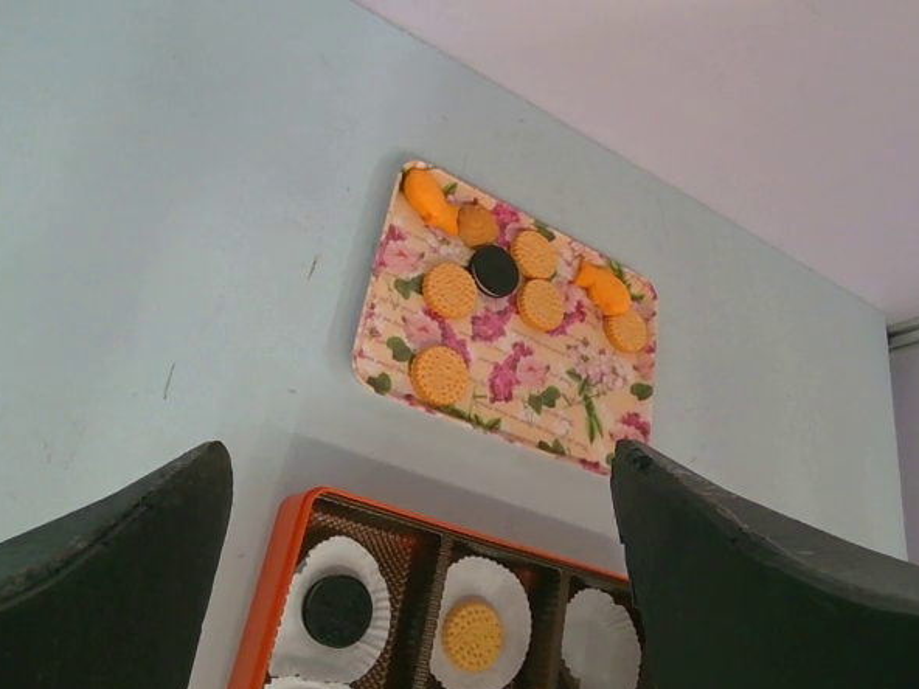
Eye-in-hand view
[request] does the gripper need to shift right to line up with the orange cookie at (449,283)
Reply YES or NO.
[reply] YES.
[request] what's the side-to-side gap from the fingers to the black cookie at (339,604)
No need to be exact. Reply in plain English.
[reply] The sideways correction needed to align the end effector with the black cookie at (339,604) is 6cm to the left.
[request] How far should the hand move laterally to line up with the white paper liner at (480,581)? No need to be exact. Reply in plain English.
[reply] Centering the tool tip on the white paper liner at (480,581) calls for a sideways translation of 4cm to the right.
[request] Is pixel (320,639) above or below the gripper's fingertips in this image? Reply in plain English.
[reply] Pixel (320,639) appears below the gripper's fingertips in the image.
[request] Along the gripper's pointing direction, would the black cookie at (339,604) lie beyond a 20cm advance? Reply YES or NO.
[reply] NO.
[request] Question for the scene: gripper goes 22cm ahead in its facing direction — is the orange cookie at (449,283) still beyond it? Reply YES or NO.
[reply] YES.
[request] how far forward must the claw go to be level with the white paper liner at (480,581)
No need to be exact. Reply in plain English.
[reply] To be level with the white paper liner at (480,581), the gripper must still advance 12cm.
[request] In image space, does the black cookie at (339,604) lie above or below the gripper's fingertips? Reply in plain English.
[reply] In the camera image, the black cookie at (339,604) is below the gripper's fingertips.
